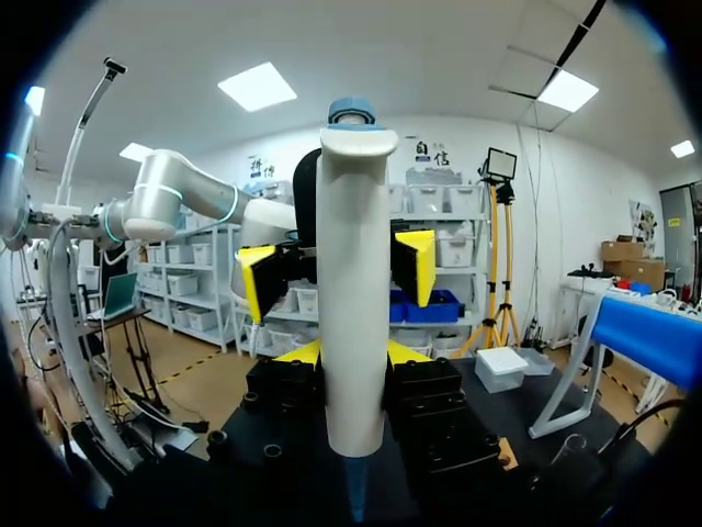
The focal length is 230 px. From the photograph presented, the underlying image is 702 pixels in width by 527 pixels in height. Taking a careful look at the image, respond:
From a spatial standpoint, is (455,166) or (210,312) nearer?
(455,166)

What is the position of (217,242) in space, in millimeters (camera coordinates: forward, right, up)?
(2363, -1615, 165)

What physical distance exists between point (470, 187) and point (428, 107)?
3.740 feet

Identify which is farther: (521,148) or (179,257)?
(179,257)

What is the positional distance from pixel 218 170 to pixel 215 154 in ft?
1.099

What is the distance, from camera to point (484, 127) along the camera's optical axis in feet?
6.779

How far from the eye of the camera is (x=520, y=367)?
1.308 ft

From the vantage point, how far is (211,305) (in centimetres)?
216.9

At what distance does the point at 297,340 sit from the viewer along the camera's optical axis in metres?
1.877

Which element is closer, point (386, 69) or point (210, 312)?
point (386, 69)

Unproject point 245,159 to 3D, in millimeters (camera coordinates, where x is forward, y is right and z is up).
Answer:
(2641, -1474, 1282)

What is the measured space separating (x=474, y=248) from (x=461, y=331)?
2.664 feet

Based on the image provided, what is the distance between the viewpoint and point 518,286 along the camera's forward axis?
6.659 ft

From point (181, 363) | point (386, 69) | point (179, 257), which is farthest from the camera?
point (179, 257)

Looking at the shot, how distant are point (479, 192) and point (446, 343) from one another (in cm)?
130.5

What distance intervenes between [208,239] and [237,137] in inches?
56.72

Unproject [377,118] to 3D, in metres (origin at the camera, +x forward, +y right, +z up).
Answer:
(2.298, 0.249, 1.572)

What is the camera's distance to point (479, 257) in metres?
1.986

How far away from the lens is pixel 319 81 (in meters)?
1.671

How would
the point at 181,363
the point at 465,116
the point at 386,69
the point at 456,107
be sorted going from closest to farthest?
the point at 386,69
the point at 181,363
the point at 456,107
the point at 465,116

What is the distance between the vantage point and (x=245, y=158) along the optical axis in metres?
2.641

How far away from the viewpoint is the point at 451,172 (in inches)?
85.08

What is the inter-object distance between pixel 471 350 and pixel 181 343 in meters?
3.274
